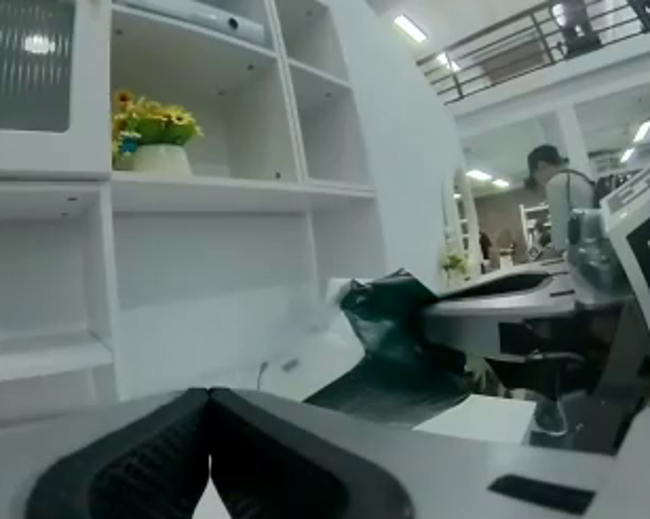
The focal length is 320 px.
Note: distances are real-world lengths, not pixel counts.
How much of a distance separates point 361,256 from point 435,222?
99.8 centimetres

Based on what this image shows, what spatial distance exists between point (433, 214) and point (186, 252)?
4.731 ft

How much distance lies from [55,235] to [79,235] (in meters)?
0.05

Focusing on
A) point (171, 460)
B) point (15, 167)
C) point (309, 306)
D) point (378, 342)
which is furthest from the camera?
point (309, 306)

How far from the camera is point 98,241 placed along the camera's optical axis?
0.37 metres

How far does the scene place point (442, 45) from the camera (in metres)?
4.29

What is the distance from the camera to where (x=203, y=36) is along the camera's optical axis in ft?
1.67

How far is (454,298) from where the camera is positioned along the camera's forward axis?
0.758 feet

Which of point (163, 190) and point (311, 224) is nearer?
point (163, 190)

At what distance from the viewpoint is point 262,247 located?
88.3 cm

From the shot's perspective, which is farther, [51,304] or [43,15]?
[51,304]

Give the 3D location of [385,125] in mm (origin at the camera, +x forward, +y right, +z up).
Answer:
(1490, 306, 618)

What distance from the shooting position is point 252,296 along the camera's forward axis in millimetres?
843

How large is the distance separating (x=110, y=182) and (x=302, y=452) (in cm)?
43.6

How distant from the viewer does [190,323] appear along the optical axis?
695mm

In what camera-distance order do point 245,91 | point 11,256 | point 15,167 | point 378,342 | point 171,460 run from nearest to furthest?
point 171,460
point 378,342
point 15,167
point 11,256
point 245,91

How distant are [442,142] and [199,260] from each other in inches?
77.31

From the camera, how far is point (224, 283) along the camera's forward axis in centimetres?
77.7

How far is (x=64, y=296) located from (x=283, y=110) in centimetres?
61.2

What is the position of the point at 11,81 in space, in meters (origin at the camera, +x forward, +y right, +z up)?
(0.239, -0.387, 0.239)

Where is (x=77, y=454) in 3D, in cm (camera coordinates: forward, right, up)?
(5.2, -5.2, -4.8)

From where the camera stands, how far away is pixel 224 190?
0.55 metres

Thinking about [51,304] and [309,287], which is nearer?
[51,304]
